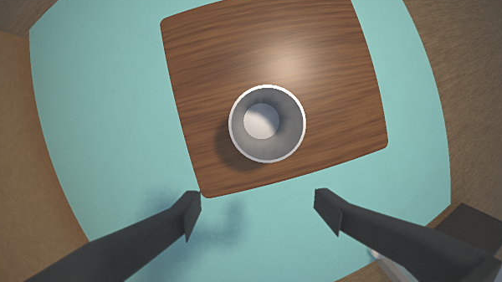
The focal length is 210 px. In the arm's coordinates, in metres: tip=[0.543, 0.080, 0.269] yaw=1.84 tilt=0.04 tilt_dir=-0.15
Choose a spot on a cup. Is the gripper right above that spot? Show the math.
Cup: at (267, 123)
Going straight down, the gripper lands at: (250, 146)
Offset right in the picture ≈ 0.026 m
Offset up in the picture ≈ 0.036 m
Picture right, in the arm's axes = (cos(yaw), sin(yaw)) = (cos(1.84), sin(1.84)) = (-0.266, 0.964)
Picture up, in the arm's axes = (-sin(yaw), cos(yaw)) = (-0.964, -0.266)
Move = offset right × picture right + offset up × picture up = 0.026 × (-0.266, 0.964) + 0.036 × (-0.964, -0.266) = (-0.042, 0.015) m
Goal = tip + move = (0.543, 0.080) + (-0.042, 0.015) = (0.501, 0.095) m
Length of the move = √((-0.042)² + 0.015²) = 0.045 m
Lined up (within 0.02 m)? 0.045 ≥ 0.02, so no
